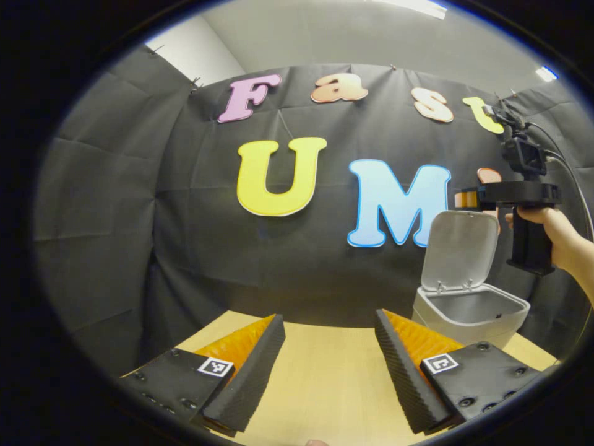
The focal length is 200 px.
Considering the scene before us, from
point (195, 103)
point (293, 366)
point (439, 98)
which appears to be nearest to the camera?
point (293, 366)

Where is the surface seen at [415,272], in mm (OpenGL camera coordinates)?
(414, -201, -588)

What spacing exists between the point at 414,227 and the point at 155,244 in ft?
4.013

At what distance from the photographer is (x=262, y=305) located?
0.734m

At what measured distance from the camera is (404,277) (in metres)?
0.599

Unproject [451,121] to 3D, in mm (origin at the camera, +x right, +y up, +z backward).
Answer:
(648, 526, -555)

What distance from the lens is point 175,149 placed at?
875mm

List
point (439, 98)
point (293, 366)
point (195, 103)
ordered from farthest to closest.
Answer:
point (195, 103)
point (439, 98)
point (293, 366)

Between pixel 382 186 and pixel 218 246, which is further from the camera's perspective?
pixel 218 246

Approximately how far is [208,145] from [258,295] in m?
0.798

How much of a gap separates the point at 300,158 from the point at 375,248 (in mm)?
457

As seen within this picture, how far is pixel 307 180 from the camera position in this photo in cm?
69.4

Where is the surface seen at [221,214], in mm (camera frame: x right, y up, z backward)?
(-314, 40, -775)

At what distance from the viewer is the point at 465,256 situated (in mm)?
342

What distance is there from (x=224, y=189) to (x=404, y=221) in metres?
0.707

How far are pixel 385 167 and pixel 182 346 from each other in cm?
100.3

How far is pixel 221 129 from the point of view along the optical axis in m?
0.809

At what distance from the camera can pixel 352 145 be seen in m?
0.675

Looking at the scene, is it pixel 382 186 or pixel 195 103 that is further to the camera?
pixel 195 103

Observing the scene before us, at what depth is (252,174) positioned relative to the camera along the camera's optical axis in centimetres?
74.7

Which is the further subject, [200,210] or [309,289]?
[200,210]

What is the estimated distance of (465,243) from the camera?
0.341 metres

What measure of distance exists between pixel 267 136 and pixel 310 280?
2.205ft
